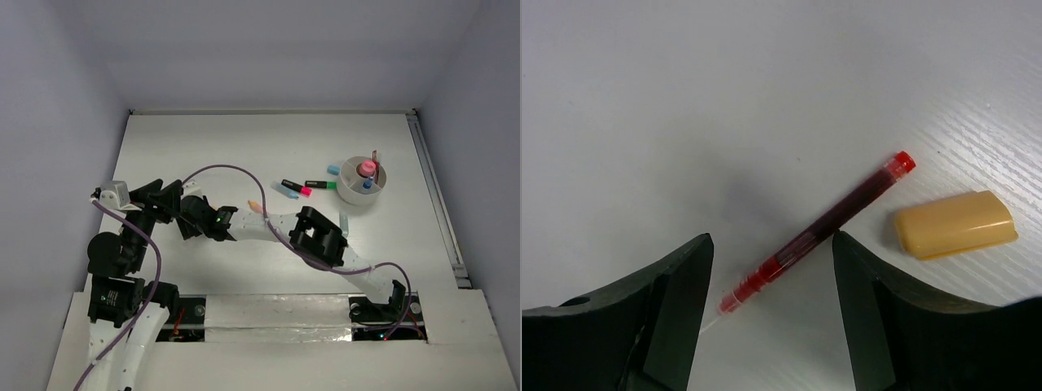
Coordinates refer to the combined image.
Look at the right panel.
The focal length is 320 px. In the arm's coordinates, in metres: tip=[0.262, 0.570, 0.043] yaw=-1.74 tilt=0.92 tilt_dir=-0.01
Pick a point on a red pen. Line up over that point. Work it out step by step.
Red pen: at (818, 232)
Spot straight below the gripper: (774, 238)
Gap right in the image ≈ 0.022 m
Gap up in the image ≈ 0.003 m
Image right, in the arm's axes = (cos(yaw), sin(yaw)) = (cos(-1.74), sin(-1.74)) = (-0.168, -0.986)
Image up, in the arm's axes = (-sin(yaw), cos(yaw)) = (0.986, -0.168)
Move = gap right · image right + gap up · image up = 0.022 · (-0.168, -0.986) + 0.003 · (0.986, -0.168) = (-0.001, -0.022) m
Target = tip + move = (0.262, 0.570) + (-0.001, -0.022) = (0.261, 0.548) m
Length of the move = √((-0.001)² + (-0.022)²) = 0.022 m
Already lined up (within 0.02 m)? 0.022 ≥ 0.02, so no
